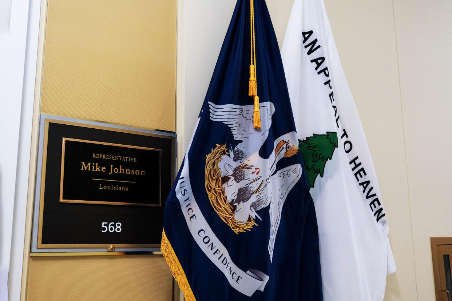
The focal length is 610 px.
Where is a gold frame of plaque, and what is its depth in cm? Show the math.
Pixel: (102, 208)
Endpoints: (36, 201), (174, 168)
Size in the image = √((174 - 36)² + (201 - 168)²) = 142 px
True size ≈ 41.2 cm
Depth = focal length × true size / size in the image = 610 × 41.2 / 142 = 177.0 cm
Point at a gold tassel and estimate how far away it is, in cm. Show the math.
Pixel: (256, 113)
Endpoints: (256, 96), (256, 128)
Size in the image = 128 - 96 = 32 px
True size ≈ 9.6 cm
Depth = focal length × true size / size in the image = 610 × 9.6 / 32 = 183.0 cm
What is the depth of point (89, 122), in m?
1.80
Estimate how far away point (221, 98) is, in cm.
185.0
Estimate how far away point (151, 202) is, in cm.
185.1
